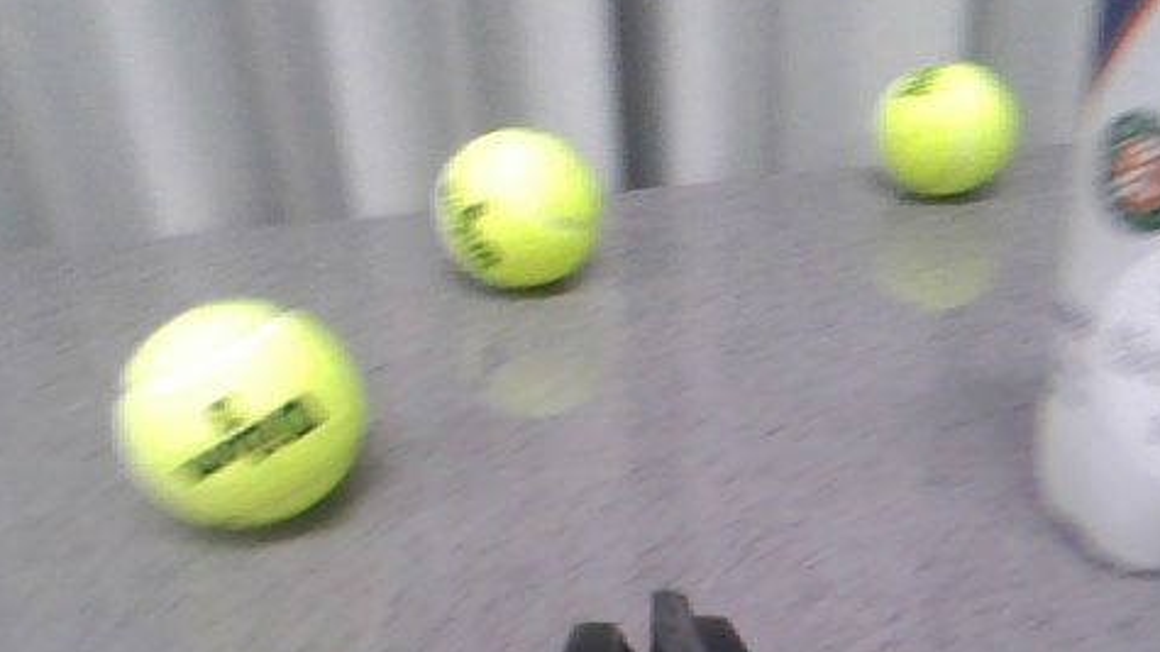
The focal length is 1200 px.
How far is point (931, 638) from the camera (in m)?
0.309
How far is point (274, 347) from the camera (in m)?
0.328
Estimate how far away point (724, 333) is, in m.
0.475
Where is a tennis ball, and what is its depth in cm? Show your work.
Pixel: (238, 421)
Edges: (214, 524), (265, 300)
Apparent size = sqrt((265 - 214)^2 + (524 - 300)^2) = 230 px
Real size ≈ 6.5 cm
Depth = focal length * real size / apparent size = 1200 * 6.5 / 230 = 33.9 cm
